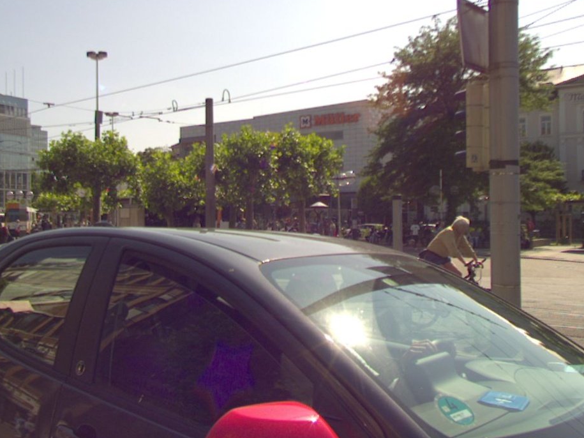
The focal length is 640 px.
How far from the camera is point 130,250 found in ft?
98.8

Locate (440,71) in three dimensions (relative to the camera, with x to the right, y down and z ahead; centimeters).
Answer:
(958, -933, 4257)

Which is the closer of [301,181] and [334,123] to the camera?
[301,181]

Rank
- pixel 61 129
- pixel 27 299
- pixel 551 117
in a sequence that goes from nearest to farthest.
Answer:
pixel 27 299
pixel 61 129
pixel 551 117

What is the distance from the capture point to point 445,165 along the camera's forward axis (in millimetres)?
41956

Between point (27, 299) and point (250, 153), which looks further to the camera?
point (250, 153)

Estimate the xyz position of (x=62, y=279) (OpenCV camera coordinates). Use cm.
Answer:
(-686, 178, 1849)

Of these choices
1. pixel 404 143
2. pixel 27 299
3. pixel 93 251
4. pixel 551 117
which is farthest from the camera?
pixel 551 117

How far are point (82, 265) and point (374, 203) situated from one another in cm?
4883

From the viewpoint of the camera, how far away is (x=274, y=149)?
22620mm

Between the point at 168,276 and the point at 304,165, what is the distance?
24.3 ft

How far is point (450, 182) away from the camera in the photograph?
4199 centimetres

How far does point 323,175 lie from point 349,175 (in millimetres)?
2346

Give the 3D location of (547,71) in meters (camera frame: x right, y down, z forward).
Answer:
(15.96, -9.08, 41.90)

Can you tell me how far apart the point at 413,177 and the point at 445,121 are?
14.0ft

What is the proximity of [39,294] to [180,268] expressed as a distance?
894cm

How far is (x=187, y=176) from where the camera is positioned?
26.1 m

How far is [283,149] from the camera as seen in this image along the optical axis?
2361 cm

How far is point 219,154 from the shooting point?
79.9 ft

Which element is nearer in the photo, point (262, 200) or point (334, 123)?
point (262, 200)

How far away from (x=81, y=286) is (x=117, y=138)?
45.8 ft

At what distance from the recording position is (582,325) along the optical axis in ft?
33.5

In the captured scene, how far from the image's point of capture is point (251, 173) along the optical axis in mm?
22729
